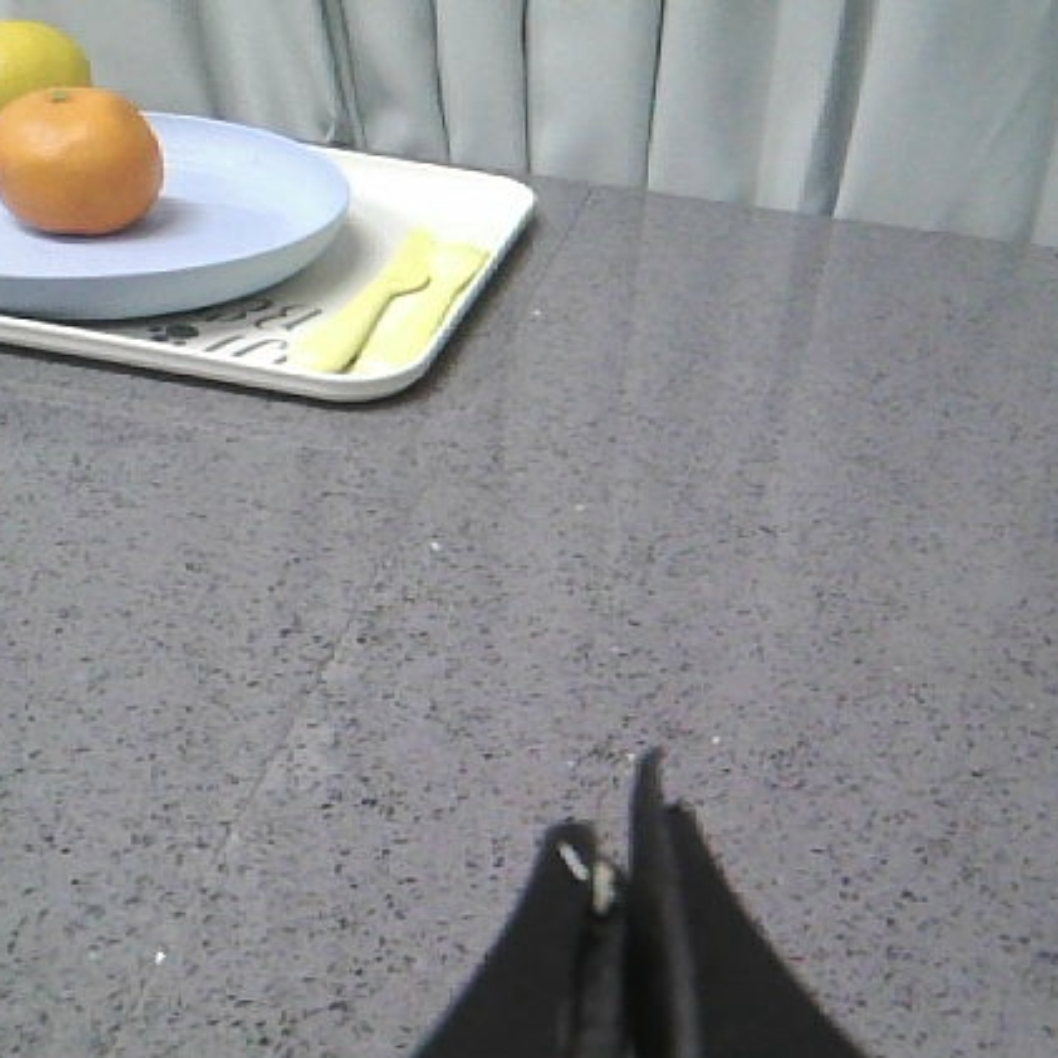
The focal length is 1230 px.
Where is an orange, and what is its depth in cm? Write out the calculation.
Position in the image: (74, 152)
Endpoints: (70, 90), (78, 235)
Apparent size = √((78 - 70)² + (235 - 90)²) = 145 px
Real size ≈ 6.2 cm
Depth = focal length × real size / apparent size = 1230 × 6.2 / 145 = 52.6 cm
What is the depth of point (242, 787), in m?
0.313
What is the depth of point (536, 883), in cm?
9.9
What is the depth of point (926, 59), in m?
0.675
